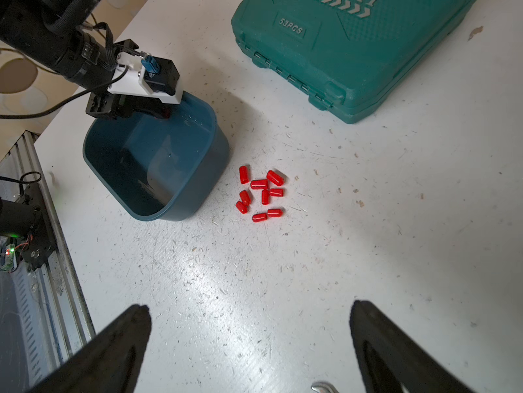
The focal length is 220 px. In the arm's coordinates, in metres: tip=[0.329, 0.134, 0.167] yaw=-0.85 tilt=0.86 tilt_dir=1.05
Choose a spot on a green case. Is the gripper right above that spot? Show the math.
Green case: pixel (343, 48)
Where the gripper would land: (298, 292)
Offset right in the image ~ 0.074 m
Offset up in the image ~ 0.234 m
Image right, in the arm's axes = (cos(yaw), sin(yaw)) = (cos(-0.85), sin(-0.85)) = (0.660, -0.751)
Image up, in the arm's axes = (-sin(yaw), cos(yaw)) = (0.751, 0.660)
Move = offset right * image right + offset up * image up = 0.074 * (0.660, -0.751) + 0.234 * (0.751, 0.660) = (0.225, 0.099) m
Goal = tip + move = (0.329, 0.134) + (0.225, 0.099) = (0.554, 0.233) m
Distance to move = sqrt(0.225**2 + 0.099**2) = 0.246 m
Lined up (within 0.02 m)? 0.246 >= 0.02, so no
